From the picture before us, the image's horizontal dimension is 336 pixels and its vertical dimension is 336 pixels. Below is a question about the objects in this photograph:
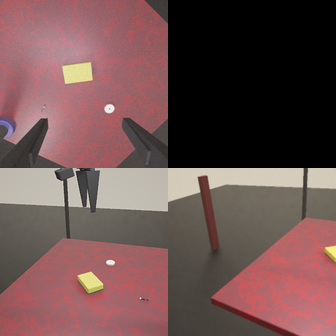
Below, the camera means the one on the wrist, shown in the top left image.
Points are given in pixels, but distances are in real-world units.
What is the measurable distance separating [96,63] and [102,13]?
158mm

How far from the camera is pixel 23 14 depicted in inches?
12.94

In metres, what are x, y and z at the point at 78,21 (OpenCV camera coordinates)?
(-0.017, -0.203, 0.347)

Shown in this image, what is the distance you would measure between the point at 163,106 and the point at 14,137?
0.66 m

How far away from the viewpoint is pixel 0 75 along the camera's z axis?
1.238 feet

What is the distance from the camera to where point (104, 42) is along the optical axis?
37.3 centimetres

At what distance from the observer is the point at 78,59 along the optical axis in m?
0.38

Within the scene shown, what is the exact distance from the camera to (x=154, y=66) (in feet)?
1.35

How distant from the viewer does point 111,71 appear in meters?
0.41

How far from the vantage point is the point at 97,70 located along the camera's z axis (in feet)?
1.31

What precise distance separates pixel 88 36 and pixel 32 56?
203 millimetres

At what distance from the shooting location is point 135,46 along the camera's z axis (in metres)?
0.39

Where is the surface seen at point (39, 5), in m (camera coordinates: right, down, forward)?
(-0.138, -0.243, 0.325)

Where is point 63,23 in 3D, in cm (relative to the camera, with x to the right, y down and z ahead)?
(-6.6, -19.5, 34.6)

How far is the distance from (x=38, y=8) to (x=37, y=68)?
0.613 feet

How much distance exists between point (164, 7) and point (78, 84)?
43.82 inches

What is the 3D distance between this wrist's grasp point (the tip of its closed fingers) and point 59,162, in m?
0.55

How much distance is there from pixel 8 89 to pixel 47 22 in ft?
0.92

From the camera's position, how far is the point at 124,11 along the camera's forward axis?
35.0 cm
